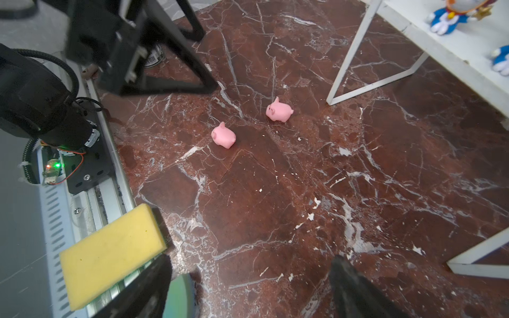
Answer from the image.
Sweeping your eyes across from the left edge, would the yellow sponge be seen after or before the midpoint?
before
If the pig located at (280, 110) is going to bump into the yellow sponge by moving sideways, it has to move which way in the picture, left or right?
left
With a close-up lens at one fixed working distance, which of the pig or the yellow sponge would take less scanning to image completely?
the pig
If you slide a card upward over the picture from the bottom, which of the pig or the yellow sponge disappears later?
the pig
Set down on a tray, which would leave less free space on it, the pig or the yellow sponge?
the yellow sponge
